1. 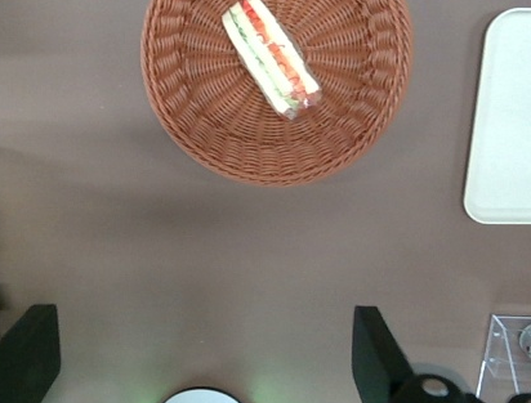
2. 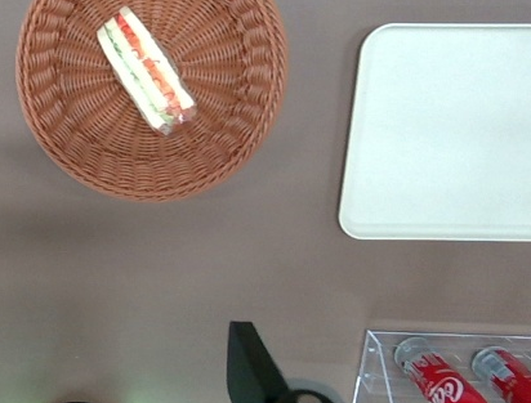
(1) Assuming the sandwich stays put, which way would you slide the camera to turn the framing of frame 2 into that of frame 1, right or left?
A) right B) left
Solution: B
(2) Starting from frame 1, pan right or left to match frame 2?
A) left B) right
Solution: B
